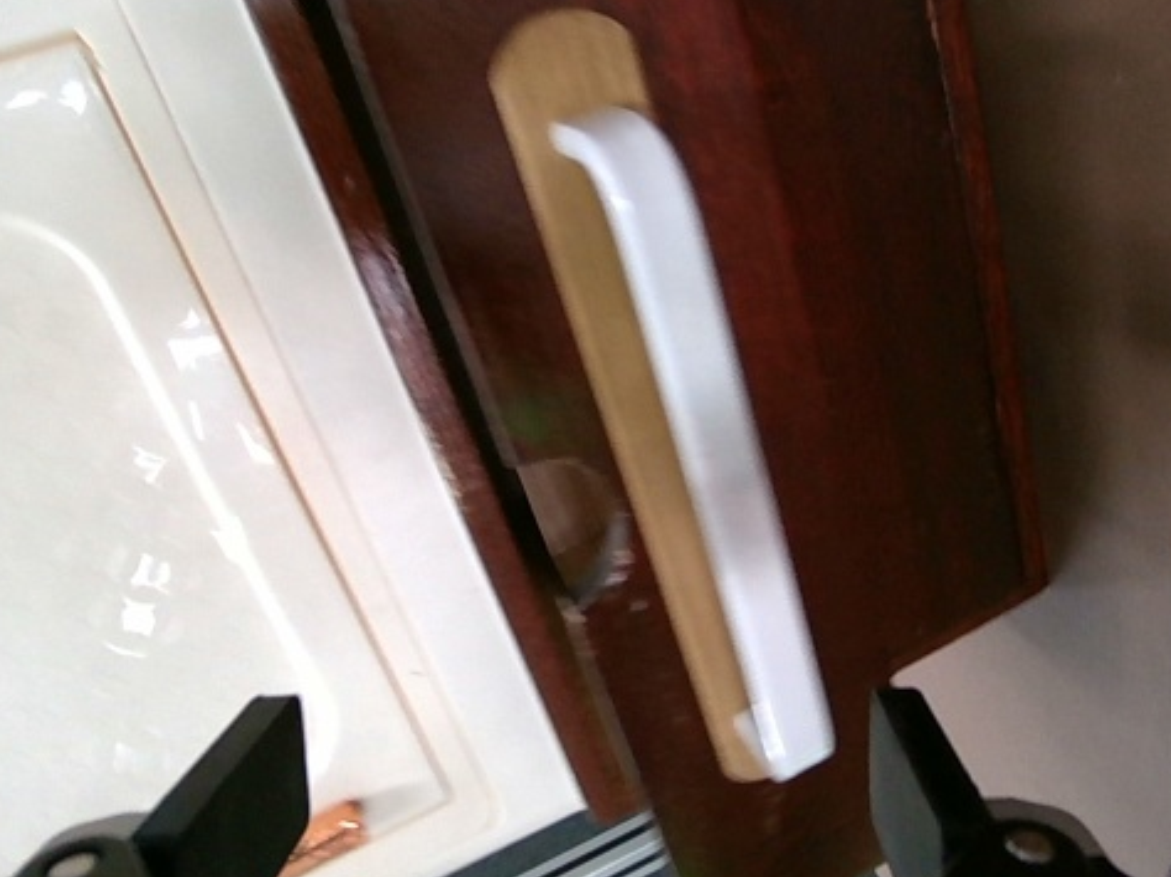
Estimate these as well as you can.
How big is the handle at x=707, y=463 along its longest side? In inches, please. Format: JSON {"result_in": 7}
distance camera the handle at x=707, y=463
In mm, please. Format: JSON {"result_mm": 196}
